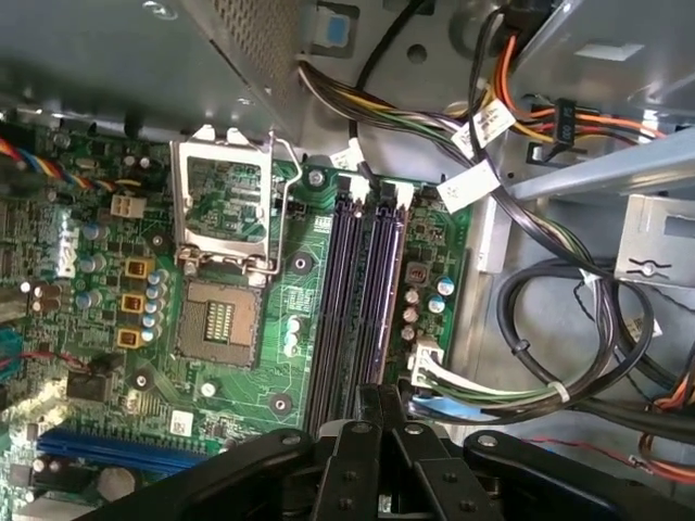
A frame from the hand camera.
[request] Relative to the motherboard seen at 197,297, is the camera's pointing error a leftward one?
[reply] No
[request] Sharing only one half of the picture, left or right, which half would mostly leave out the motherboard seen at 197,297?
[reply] Right
